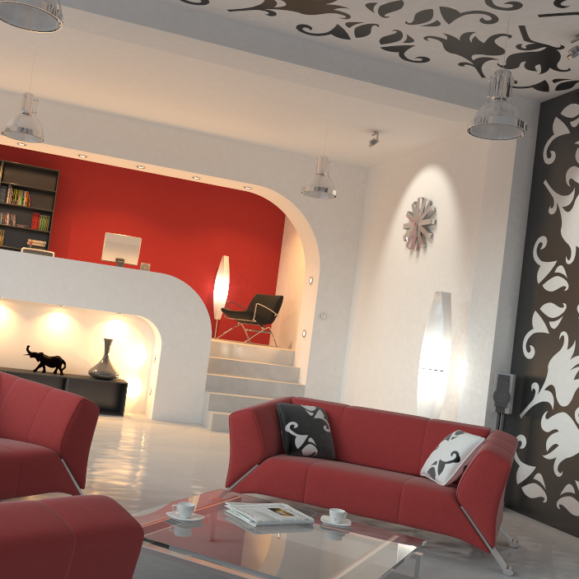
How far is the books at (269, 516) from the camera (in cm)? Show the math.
Edges: (229, 514), (307, 515)
Real size ≈ 38.2 cm
Size in the image = √((307 − 229)² + (515 − 514)²) = 78 px
Focal length ≈ 730 px
Depth = focal length × real size ÷ size in the image = 730 × 38.2 ÷ 78 = 357.5 cm
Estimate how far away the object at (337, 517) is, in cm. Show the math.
Edges: (320, 517), (351, 522)
Real size ≈ 15.6 cm
Size in the image = √((351 − 320)² + (522 − 517)²) = 31 px
Depth = focal length × real size ÷ size in the image = 730 × 15.6 ÷ 31 = 367.4 cm
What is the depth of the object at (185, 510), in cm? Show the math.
Edges: (167, 515), (203, 515)
Real size ≈ 16.7 cm
Size in the image = 203 − 167 = 36 px
Depth = focal length × real size ÷ size in the image = 730 × 16.7 ÷ 36 = 338.6 cm
